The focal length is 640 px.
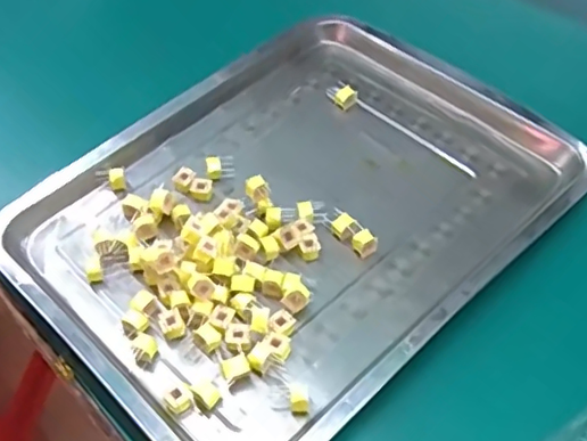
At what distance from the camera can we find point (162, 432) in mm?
361

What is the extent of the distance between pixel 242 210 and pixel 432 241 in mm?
141

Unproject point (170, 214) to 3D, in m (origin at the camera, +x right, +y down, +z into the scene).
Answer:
(-0.093, -0.004, 0.480)

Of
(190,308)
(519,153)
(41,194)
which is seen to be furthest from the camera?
(519,153)

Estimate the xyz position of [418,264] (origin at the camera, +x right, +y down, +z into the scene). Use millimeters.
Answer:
(87, 32, 466)

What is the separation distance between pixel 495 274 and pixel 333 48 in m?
0.276

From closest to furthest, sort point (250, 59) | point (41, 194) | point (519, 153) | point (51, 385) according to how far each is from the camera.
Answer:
point (41, 194) < point (519, 153) < point (250, 59) < point (51, 385)

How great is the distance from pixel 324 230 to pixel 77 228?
188mm

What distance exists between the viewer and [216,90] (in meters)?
0.564

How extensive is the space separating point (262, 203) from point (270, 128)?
10.0 cm

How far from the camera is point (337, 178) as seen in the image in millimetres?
525

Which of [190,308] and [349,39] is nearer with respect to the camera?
[190,308]

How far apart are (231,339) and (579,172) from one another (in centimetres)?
28.7

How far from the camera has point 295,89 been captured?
0.579 metres

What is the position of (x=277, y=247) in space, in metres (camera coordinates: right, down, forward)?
(-0.012, 0.020, 0.462)

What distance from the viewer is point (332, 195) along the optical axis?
1.675ft

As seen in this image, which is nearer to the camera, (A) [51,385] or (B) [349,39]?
(B) [349,39]

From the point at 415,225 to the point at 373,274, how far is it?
0.178ft

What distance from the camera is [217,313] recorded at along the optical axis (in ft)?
1.387

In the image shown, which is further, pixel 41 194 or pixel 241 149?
pixel 241 149

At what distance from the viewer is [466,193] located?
1.664ft

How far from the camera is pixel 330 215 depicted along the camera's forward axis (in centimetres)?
48.8

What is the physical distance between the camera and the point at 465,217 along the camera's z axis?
0.493 metres
